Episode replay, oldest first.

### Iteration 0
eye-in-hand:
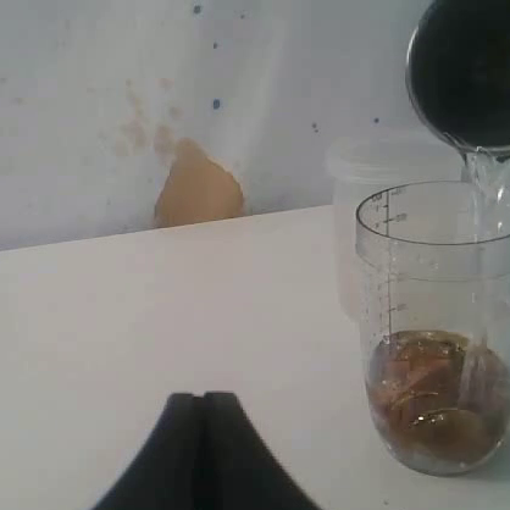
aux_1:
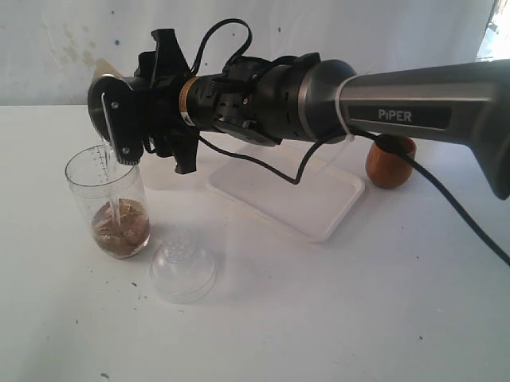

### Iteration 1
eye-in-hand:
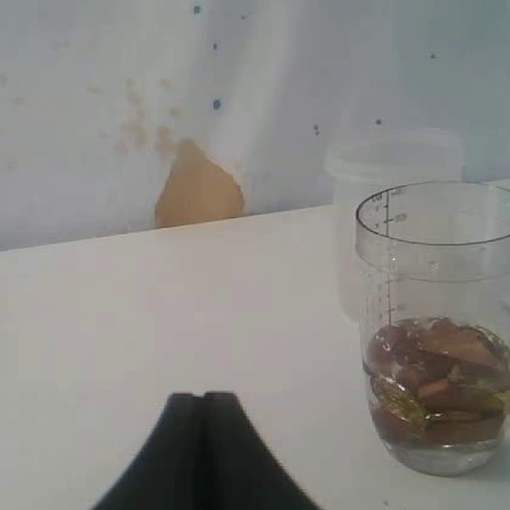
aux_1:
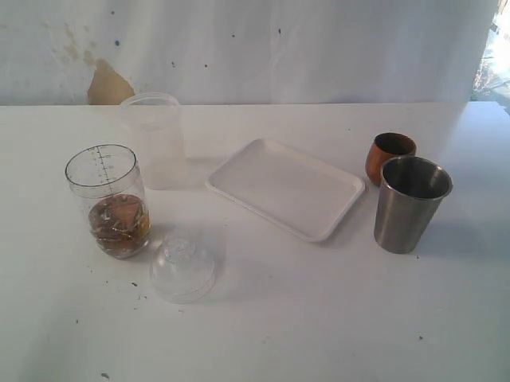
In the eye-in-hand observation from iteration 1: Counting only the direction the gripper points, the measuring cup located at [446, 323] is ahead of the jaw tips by 16 cm.
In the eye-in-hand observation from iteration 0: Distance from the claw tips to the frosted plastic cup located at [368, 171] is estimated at 34 cm.
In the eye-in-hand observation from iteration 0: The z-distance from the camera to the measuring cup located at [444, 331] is 29 cm.
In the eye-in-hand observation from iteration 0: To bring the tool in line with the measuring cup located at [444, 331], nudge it right.
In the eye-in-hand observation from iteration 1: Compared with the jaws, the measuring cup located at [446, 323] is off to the right.
